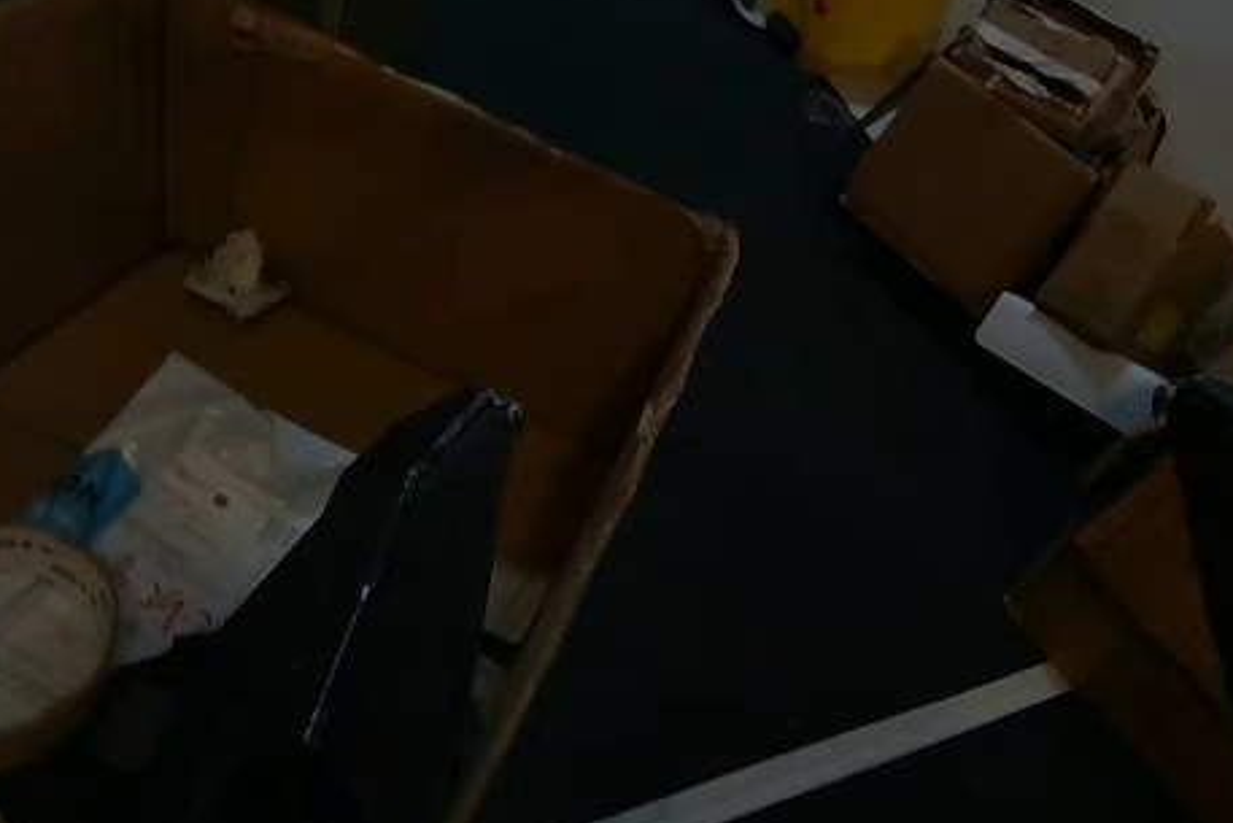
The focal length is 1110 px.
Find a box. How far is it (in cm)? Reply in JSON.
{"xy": [1156, 254], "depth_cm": 122.4}
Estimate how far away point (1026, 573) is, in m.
1.079
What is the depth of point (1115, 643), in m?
1.001
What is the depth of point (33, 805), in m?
0.360
